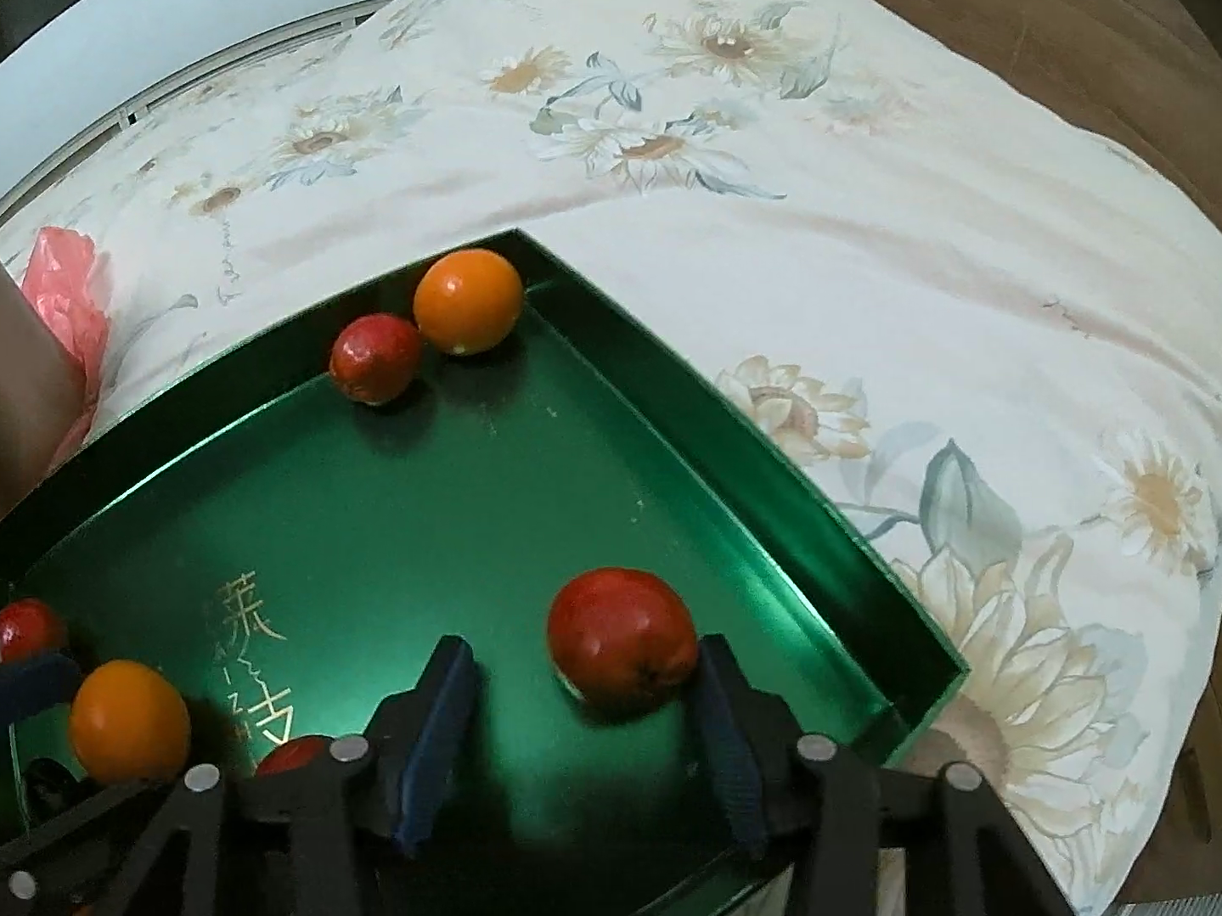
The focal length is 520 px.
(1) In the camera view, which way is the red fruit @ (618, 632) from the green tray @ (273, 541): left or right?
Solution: right
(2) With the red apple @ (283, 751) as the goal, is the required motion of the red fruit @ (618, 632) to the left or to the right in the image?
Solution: left
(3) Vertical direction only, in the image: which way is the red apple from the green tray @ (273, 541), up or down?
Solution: down
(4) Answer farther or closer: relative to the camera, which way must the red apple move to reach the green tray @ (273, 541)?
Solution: farther
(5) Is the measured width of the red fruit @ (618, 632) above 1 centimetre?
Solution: Yep.
